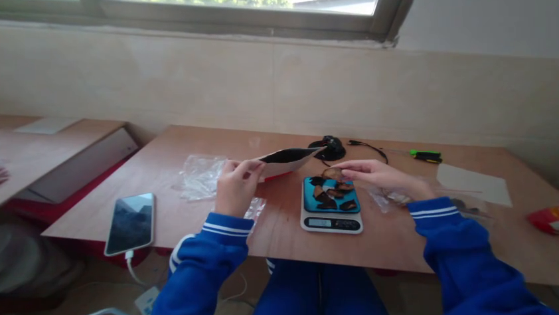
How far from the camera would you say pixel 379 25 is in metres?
0.47

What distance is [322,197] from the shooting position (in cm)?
49.9

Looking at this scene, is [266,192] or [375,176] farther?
[266,192]

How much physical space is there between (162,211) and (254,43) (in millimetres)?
590

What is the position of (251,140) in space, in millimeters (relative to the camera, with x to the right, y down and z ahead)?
(-95, -77, 738)

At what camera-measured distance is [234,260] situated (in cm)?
30.6

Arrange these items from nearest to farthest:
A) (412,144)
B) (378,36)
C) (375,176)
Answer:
(375,176)
(378,36)
(412,144)

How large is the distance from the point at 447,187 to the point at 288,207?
1.452ft

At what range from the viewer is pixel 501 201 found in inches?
19.94

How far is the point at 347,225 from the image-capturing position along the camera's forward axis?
461 mm

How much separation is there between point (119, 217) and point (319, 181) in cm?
45.5

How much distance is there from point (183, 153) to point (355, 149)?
548 mm

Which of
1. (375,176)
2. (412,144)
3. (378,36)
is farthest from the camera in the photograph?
(412,144)

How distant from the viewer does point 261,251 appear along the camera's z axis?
17.00 inches

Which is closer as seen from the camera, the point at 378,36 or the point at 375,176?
the point at 375,176

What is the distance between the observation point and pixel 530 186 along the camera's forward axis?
0.55m

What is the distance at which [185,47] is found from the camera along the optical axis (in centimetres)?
57.4

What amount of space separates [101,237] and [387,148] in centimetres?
81.4

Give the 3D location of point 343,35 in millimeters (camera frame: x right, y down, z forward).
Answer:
(159, -402, 500)

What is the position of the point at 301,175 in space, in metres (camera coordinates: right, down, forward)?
(0.063, 0.068, 0.602)

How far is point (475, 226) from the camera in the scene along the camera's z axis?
10.41 inches

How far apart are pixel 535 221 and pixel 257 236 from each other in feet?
2.01
